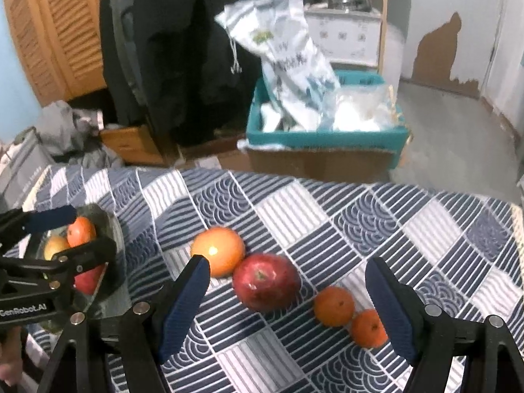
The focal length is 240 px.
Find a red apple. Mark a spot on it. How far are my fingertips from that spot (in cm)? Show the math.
Where the fingertips would meet: at (288, 264), depth: about 12.9 cm
Red apple: at (266, 287), depth: about 23.2 cm
Ahead = object depth - fingertip depth = 23.2 - 12.9 = 10.3 cm
Right of the fingertips: about -2.2 cm
Down from the fingertips: about 5.4 cm
Straight-line distance = sqrt(ahead^2 + right^2 + down^2) = sqrt(10.3^2 + (-2.2)^2 + 5.4^2) = 11.8 cm
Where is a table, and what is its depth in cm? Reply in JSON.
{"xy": [434, 225], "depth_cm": 30.0}
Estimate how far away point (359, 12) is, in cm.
49.1
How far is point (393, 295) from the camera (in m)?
0.08
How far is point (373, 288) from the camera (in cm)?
9.9
